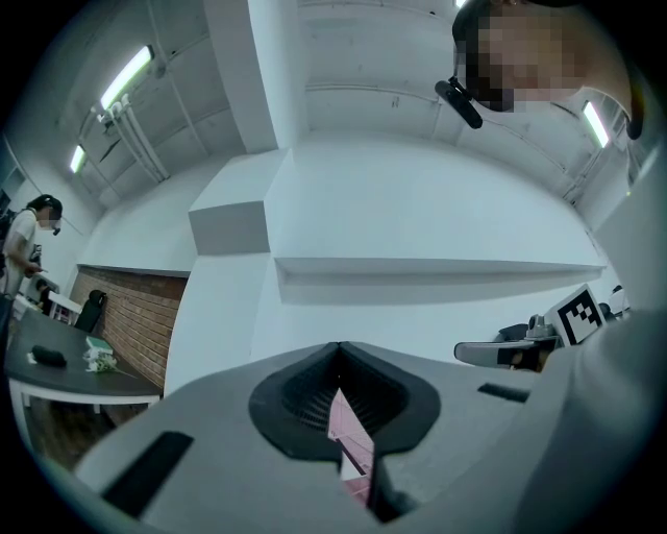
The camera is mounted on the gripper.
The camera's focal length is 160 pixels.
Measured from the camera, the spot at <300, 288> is 0.723 meters away.
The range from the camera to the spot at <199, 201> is 0.574 meters.
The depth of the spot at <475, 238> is 0.647 meters.
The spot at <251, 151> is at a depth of 0.786 meters.
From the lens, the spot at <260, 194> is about 0.548 meters away.
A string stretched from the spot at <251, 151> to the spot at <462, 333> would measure 1.510 meters.
